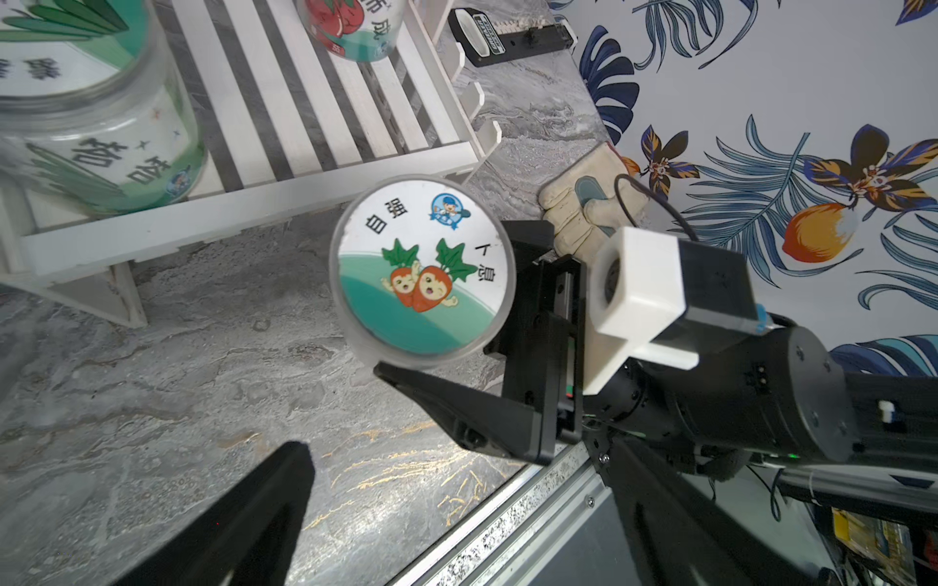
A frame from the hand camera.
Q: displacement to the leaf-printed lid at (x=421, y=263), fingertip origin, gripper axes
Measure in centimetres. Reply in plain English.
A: Roughly 1.8 centimeters to the left, 2.6 centimeters up and 7.2 centimeters forward.
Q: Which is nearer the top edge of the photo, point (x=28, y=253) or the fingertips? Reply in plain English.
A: Point (x=28, y=253) is nearer the top of the photo than the fingertips.
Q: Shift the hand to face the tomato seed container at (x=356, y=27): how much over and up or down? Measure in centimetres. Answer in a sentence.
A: It needs 8.0 centimeters to the left and 13.3 centimeters up.
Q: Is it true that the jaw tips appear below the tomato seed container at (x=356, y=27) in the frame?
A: Yes.
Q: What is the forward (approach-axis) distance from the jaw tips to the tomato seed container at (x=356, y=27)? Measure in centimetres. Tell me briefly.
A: Approx. 24.3 centimeters.
